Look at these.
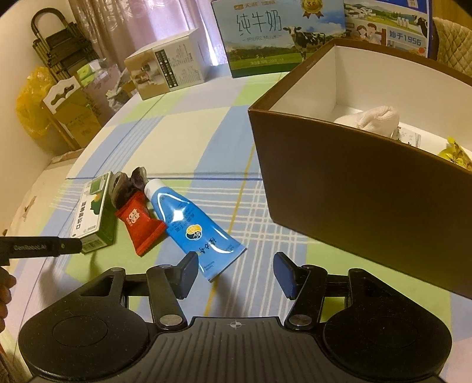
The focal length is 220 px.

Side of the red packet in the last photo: left.
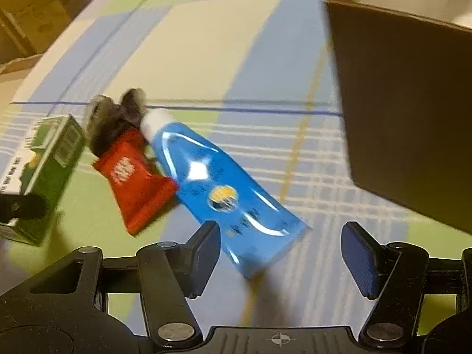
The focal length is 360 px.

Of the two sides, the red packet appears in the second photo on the left.
